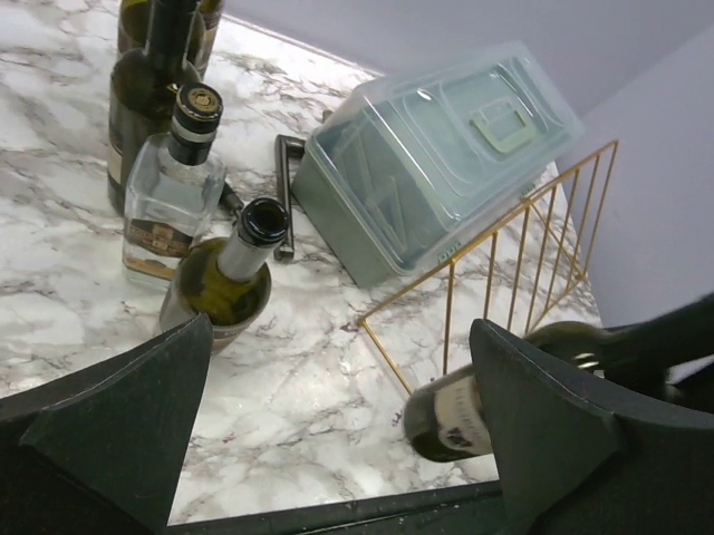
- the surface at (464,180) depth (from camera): 482 mm
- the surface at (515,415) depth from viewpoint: 108 mm
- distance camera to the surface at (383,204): 506 mm
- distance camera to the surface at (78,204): 481 mm
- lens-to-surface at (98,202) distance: 492 mm
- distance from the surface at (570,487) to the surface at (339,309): 518 mm
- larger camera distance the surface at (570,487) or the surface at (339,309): the surface at (339,309)
